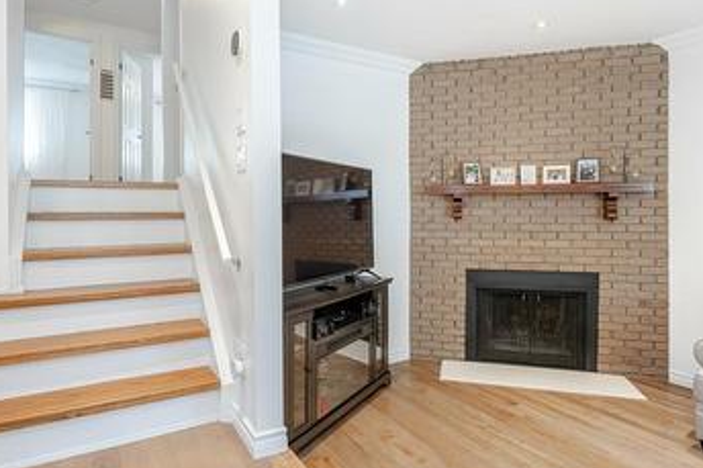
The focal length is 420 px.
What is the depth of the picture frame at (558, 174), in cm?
337.1
